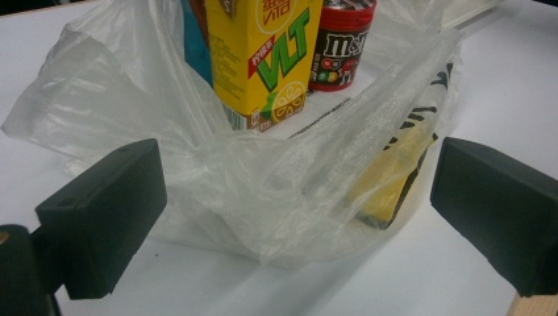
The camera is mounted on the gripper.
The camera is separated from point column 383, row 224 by 16.9 cm.
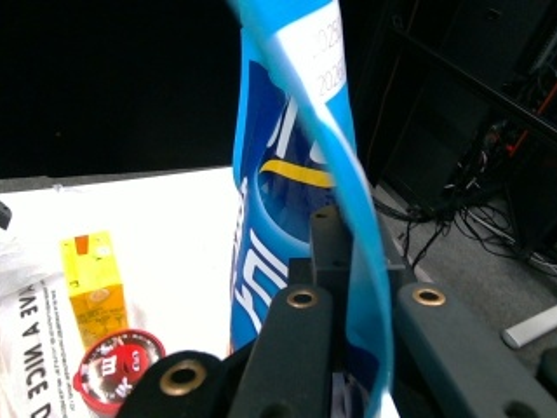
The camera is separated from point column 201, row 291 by 45.9 cm.
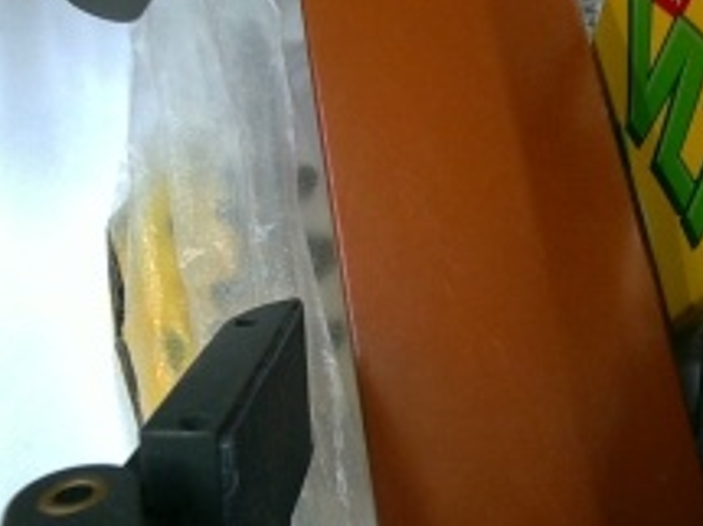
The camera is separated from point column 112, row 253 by 17.2 cm.
